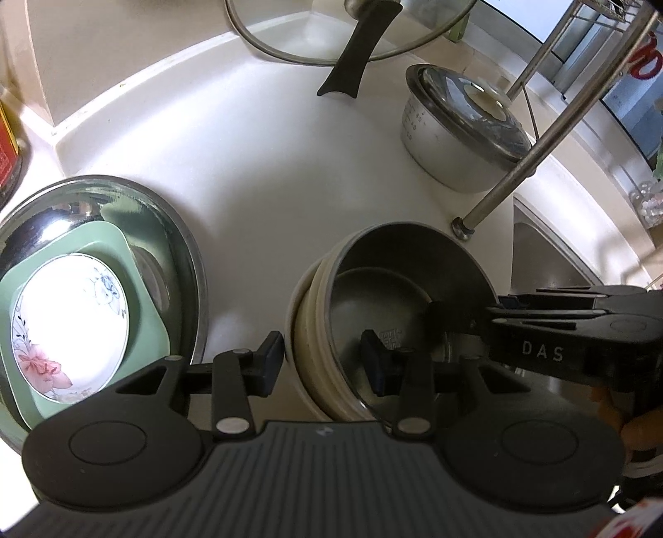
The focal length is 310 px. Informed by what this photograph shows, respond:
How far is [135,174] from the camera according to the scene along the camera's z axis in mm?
241

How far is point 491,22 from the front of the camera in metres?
0.410

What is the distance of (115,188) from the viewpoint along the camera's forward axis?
19.1 centimetres

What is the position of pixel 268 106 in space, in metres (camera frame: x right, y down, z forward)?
(-0.068, -0.185, 0.334)

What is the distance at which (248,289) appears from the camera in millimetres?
228

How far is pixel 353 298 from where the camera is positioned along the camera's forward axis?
17.6 centimetres

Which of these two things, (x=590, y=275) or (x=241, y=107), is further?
(x=590, y=275)

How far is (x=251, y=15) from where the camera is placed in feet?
1.026

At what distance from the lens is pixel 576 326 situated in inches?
3.98

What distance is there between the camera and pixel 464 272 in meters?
0.171

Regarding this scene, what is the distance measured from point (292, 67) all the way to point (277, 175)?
23.4cm

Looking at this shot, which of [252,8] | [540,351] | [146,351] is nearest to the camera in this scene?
[540,351]

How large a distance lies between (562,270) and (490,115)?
1.157 ft

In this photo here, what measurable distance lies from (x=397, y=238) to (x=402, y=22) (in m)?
0.451

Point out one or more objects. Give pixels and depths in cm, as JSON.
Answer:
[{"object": "large steel basin", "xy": [178, 232], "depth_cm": 19.2}, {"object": "white counter", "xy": [269, 186], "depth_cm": 27.8}, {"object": "lidded metal pot", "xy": [448, 157], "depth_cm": 31.7}, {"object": "white floral plate", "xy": [71, 323], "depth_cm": 15.9}, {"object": "green square plate", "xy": [116, 244], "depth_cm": 19.3}, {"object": "rack leg", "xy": [518, 166], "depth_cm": 23.3}]

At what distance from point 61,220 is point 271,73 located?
0.333 meters

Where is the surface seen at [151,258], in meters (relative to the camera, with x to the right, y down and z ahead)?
(-0.124, -0.002, 0.195)

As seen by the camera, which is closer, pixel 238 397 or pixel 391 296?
pixel 238 397
